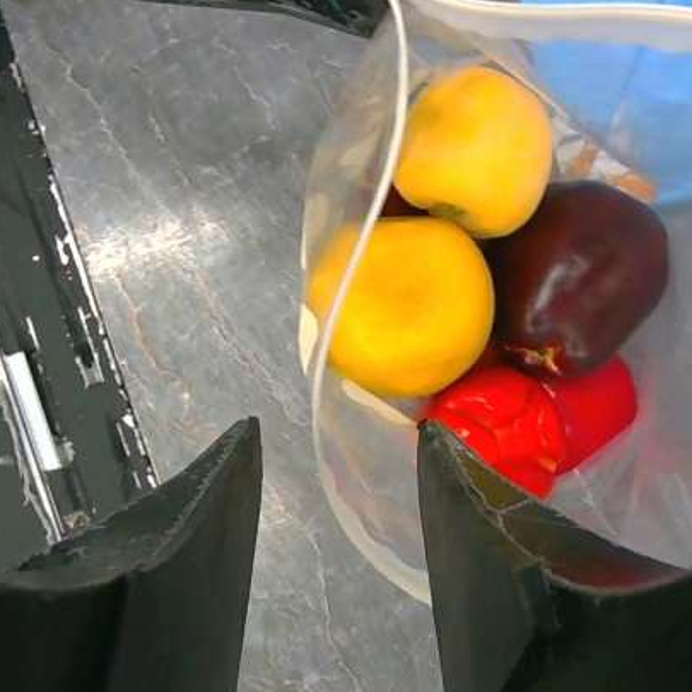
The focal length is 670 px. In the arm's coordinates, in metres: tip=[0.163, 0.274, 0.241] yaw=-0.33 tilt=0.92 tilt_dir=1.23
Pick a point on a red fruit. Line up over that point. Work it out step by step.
Red fruit: pixel (501, 410)
Going straight down, the gripper lands at: (339, 406)
Offset right in the image ≈ 0.064 m
Offset up in the image ≈ -0.004 m
Image right, in the arm's axes = (cos(yaw), sin(yaw)) = (cos(-0.33), sin(-0.33)) = (0.946, -0.324)
Image up, in the arm's axes = (-sin(yaw), cos(yaw)) = (0.324, 0.946)
Move = offset right × image right + offset up × image up = 0.064 × (0.946, -0.324) + (-0.004) × (0.324, 0.946) = (0.059, -0.025) m
Goal = tip + move = (0.163, 0.274) + (0.059, -0.025) = (0.222, 0.249) m
Distance to move = √(0.059² + (-0.025)²) = 0.064 m
Lined up before the move (within 0.02 m)? 0.064 ≥ 0.02, so no
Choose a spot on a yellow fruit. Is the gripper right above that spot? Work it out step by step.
Yellow fruit: pixel (474, 166)
Going straight down, the gripper lands at: (339, 406)
Offset right in the image ≈ 0.050 m
Offset up in the image ≈ 0.087 m
Image right, in the arm's axes = (cos(yaw), sin(yaw)) = (cos(-0.33), sin(-0.33)) = (0.946, -0.324)
Image up, in the arm's axes = (-sin(yaw), cos(yaw)) = (0.324, 0.946)
Move = offset right × image right + offset up × image up = 0.050 × (0.946, -0.324) + 0.087 × (0.324, 0.946) = (0.075, 0.066) m
Goal = tip + move = (0.163, 0.274) + (0.075, 0.066) = (0.238, 0.340) m
Distance to move = √(0.075² + 0.066²) = 0.100 m
Lined up (within 0.02 m)? 0.100 ≥ 0.02, so no
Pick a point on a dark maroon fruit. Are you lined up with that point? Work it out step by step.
Dark maroon fruit: pixel (580, 274)
Going straight down, the gripper lands at: (339, 406)
Offset right in the image ≈ 0.090 m
Offset up in the image ≈ 0.049 m
Image right, in the arm's axes = (cos(yaw), sin(yaw)) = (cos(-0.33), sin(-0.33)) = (0.946, -0.324)
Image up, in the arm's axes = (-sin(yaw), cos(yaw)) = (0.324, 0.946)
Move = offset right × image right + offset up × image up = 0.090 × (0.946, -0.324) + 0.049 × (0.324, 0.946) = (0.101, 0.017) m
Goal = tip + move = (0.163, 0.274) + (0.101, 0.017) = (0.264, 0.291) m
Distance to move = √(0.101² + 0.017²) = 0.102 m
Lined up (within 0.02 m)? 0.102 ≥ 0.02, so no
